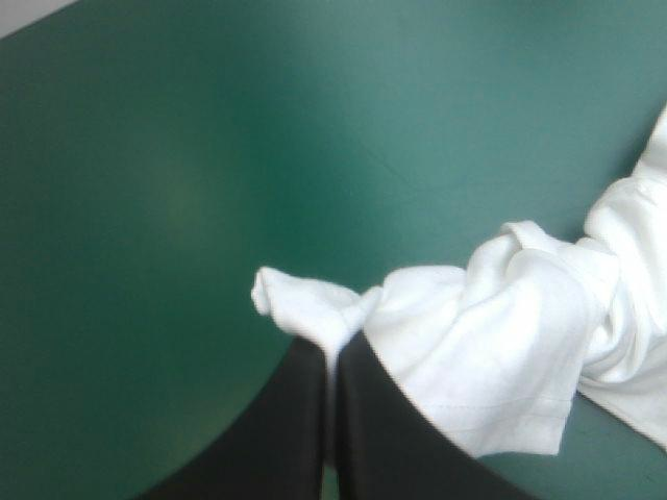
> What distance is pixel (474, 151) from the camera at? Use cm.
Pixel (474, 151) sits about 40.0 centimeters away.
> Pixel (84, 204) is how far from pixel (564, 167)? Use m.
approx 0.408 meters
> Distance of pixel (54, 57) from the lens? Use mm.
It's 527 millimeters away.
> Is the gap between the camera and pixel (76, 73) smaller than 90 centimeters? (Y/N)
Y
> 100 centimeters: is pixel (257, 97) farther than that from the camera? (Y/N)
N
